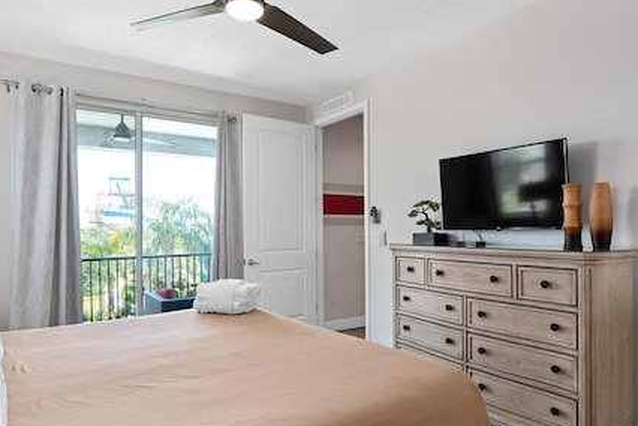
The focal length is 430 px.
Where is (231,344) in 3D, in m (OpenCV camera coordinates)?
(-0.37, 0.55, 1.78)

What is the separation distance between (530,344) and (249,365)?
152 centimetres

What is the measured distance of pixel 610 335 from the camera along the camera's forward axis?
2.06 meters

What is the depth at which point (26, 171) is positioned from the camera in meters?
3.36

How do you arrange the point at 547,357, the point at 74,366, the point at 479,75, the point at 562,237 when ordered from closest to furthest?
the point at 74,366
the point at 547,357
the point at 562,237
the point at 479,75

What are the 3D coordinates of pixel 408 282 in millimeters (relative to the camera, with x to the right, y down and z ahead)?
(614, 483, 2930)

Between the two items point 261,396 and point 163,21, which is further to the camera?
point 163,21

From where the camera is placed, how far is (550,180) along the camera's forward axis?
245 centimetres

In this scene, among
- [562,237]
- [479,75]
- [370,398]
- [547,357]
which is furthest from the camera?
[479,75]

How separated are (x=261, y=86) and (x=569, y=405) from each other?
144 inches

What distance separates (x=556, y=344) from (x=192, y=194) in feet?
11.4

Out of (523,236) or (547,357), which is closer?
(547,357)

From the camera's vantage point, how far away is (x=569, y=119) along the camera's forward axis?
256cm

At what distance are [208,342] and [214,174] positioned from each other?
2708mm

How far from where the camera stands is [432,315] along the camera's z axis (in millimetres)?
2745

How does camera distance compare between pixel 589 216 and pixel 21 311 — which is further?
pixel 21 311

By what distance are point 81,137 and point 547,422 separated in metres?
4.05

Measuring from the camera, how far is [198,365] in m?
1.52

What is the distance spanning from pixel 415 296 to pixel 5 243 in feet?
10.3

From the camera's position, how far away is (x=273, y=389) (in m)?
1.28

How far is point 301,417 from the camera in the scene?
1073 millimetres

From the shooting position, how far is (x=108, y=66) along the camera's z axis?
3736 millimetres

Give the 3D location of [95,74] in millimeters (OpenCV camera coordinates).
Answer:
(-1943, -1196, 3754)
